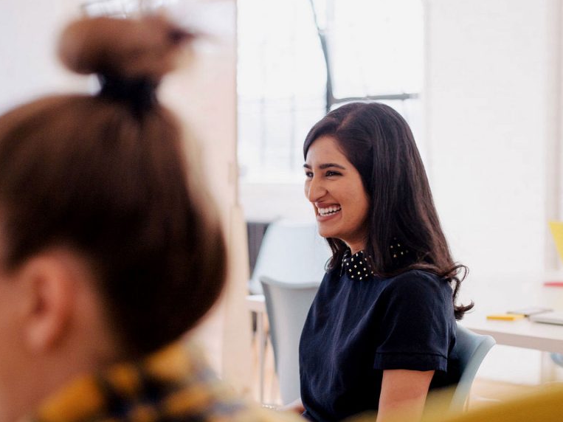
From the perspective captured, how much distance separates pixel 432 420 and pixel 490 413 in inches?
1.5

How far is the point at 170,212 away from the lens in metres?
0.69

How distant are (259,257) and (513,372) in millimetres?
1711

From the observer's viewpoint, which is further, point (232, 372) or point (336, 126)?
point (232, 372)

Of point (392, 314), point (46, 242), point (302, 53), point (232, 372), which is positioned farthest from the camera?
point (302, 53)

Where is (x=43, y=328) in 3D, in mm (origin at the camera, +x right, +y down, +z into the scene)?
(-198, 98, 665)

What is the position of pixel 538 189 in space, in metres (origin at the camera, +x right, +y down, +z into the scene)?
(1.48, -0.13, 4.62)

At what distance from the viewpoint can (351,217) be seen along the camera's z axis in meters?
1.86

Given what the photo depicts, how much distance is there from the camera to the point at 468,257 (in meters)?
5.03

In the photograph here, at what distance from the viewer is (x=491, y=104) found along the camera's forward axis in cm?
481

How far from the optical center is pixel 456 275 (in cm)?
174

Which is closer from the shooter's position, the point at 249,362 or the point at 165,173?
the point at 165,173

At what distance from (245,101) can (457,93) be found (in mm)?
2670

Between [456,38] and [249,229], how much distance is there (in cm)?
258

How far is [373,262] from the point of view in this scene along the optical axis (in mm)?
1749

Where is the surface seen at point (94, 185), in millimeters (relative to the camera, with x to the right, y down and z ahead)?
(-156, -21, 670)

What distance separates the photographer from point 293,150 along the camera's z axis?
693 cm

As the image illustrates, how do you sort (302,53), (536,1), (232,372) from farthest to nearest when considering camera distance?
(302,53) > (536,1) > (232,372)

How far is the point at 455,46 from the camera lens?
495cm

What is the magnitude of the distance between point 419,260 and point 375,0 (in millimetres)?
4869

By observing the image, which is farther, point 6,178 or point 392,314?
point 392,314

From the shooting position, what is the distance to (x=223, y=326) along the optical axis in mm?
3916

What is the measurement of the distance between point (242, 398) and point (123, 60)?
332 mm
